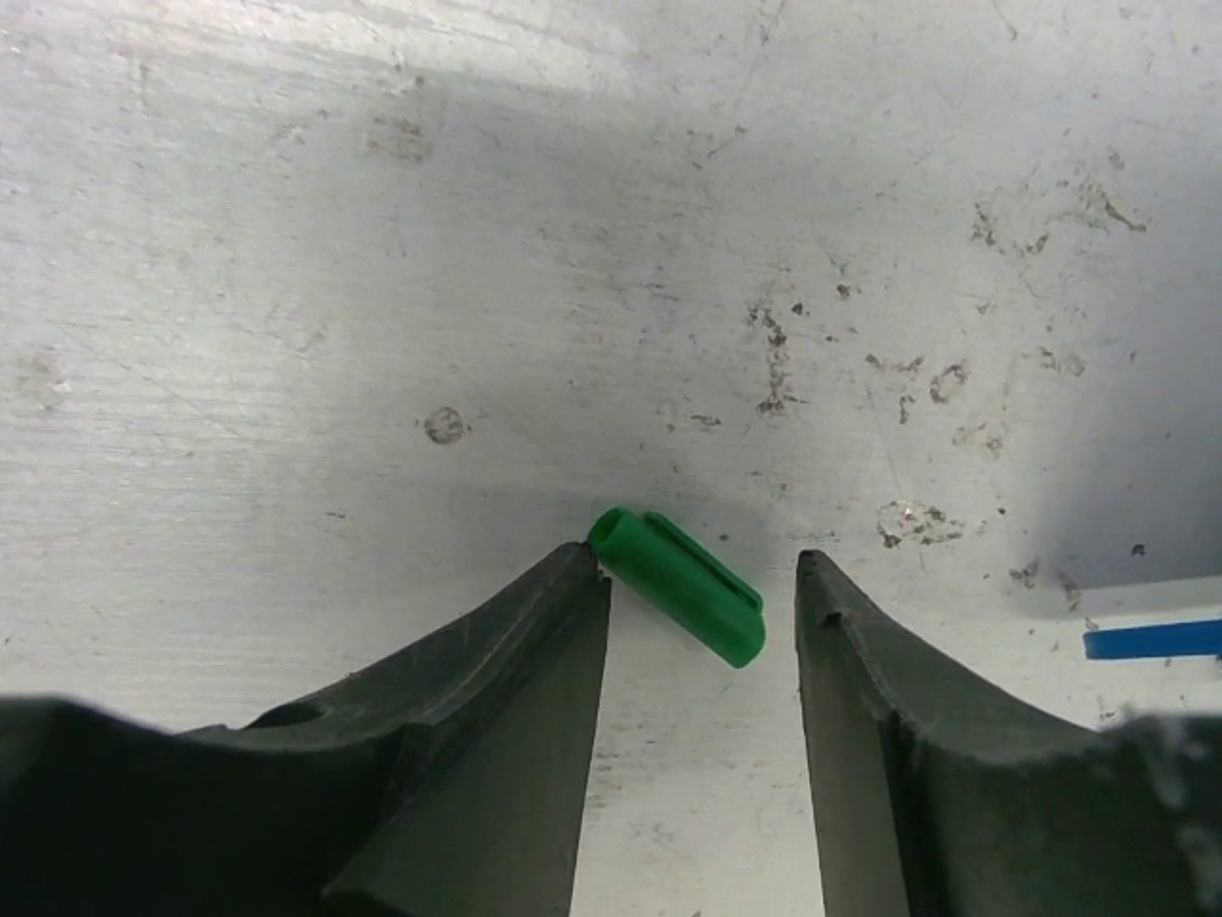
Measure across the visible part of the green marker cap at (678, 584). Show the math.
Real size ≈ 1.4 cm
Edges: (661, 608), (705, 551)
Size in the image = √((705 − 661)² + (608 − 551)²) = 72 px
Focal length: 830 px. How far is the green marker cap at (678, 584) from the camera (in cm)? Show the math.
Distance = focal length × real size ÷ size in the image = 830 × 1.4 ÷ 72 = 16.1 cm
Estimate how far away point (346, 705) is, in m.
0.076
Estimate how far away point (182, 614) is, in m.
0.142
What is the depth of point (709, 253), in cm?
14.7
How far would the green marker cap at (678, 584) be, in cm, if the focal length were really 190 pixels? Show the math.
Distance = focal length × real size ÷ size in the image = 190 × 1.4 ÷ 72 = 3.7 cm
